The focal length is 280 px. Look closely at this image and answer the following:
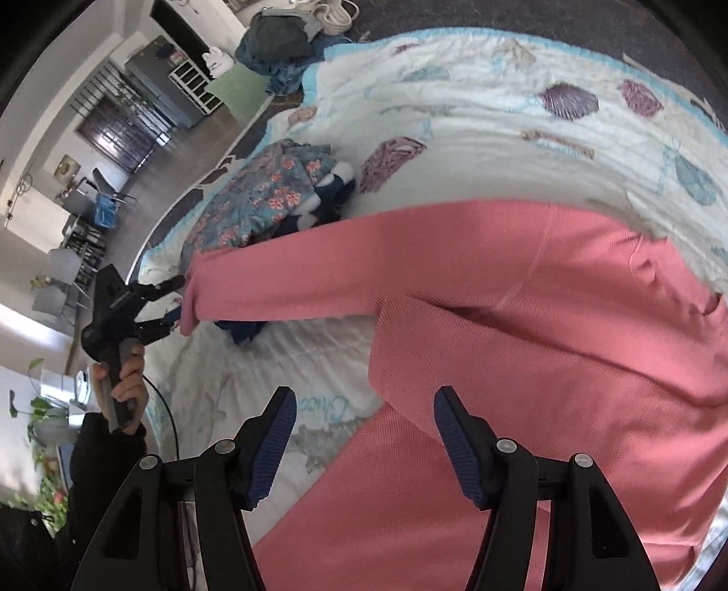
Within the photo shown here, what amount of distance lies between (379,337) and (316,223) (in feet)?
0.614

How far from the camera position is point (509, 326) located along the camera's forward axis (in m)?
0.169

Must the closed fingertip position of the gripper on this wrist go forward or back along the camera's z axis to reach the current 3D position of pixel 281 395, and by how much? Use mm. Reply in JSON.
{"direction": "back", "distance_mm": 28}

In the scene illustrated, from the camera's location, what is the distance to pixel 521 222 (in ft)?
0.589

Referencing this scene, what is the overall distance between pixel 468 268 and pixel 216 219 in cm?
31.8

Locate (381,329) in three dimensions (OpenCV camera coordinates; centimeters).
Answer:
(1.1, 0.9, 20.0)

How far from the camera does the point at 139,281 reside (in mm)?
565

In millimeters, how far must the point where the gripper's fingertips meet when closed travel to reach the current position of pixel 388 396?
58

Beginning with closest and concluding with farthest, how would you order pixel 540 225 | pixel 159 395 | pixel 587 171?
pixel 540 225 < pixel 587 171 < pixel 159 395

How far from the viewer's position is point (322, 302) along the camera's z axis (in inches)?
8.95

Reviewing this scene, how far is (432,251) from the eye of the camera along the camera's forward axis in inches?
7.71

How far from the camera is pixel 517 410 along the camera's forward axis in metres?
0.150

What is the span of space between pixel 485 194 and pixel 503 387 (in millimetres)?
183

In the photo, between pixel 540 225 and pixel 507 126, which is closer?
pixel 540 225

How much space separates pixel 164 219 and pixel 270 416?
0.863m

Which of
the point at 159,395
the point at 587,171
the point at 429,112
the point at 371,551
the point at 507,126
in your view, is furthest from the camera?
the point at 159,395

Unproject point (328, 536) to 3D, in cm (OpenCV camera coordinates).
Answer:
(-2.8, 16.3, 16.0)

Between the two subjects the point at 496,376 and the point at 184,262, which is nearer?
the point at 496,376

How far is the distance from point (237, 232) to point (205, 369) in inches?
9.37

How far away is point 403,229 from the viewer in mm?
211

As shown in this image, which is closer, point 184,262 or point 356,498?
point 356,498

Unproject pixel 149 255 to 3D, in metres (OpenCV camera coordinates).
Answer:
(-0.566, -0.161, 0.556)

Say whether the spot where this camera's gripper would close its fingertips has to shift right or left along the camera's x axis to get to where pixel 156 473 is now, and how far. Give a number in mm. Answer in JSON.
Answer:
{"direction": "left", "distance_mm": 61}

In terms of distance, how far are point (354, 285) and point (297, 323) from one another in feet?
0.335

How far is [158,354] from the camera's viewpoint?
470mm

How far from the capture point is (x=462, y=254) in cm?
18.6

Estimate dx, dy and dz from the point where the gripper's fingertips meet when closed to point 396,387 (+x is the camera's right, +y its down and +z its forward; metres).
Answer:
(0.019, 0.011, 0.054)
